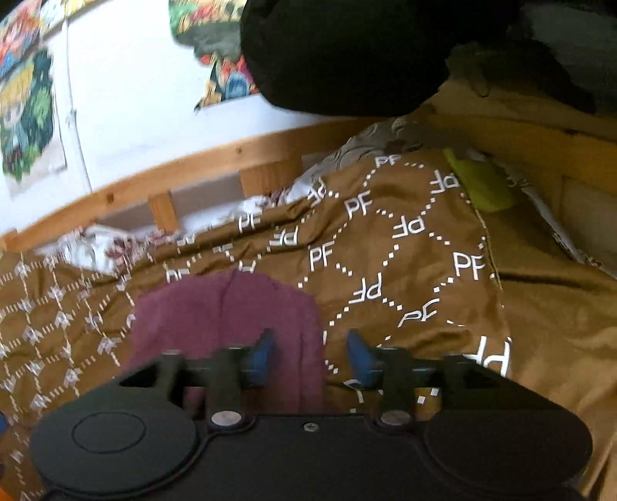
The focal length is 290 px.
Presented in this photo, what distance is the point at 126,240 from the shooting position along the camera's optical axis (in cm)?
48.1

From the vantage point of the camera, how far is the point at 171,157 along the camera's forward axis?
0.503 m

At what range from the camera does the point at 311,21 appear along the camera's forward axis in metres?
0.191

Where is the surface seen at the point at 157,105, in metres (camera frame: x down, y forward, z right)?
(-0.325, 0.452, -0.314)

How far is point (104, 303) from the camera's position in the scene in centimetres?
32.5

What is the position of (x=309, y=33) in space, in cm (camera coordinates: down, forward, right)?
(-21.6, 20.1, -0.2)

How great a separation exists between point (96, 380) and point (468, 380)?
0.369 m

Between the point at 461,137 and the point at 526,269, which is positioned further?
the point at 461,137

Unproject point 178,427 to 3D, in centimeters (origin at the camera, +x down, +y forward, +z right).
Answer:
(3.4, 4.9, -2.8)

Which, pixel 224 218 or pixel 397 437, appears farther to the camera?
pixel 224 218

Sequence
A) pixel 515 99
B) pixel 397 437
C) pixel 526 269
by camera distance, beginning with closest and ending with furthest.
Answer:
pixel 397 437
pixel 526 269
pixel 515 99

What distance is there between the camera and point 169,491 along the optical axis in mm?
33

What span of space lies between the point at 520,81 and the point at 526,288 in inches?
8.28

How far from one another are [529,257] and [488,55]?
0.724ft

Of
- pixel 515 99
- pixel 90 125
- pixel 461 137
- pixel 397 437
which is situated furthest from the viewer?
pixel 90 125

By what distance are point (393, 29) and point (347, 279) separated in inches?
9.65

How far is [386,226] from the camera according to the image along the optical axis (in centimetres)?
27.4

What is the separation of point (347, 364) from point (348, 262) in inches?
4.38

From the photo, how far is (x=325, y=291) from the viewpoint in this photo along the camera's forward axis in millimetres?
280

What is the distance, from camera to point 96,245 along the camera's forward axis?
1.474 feet

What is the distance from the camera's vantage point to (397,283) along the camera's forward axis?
237 mm

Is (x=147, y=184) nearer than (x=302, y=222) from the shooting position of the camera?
No

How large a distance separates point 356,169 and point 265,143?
0.235 metres
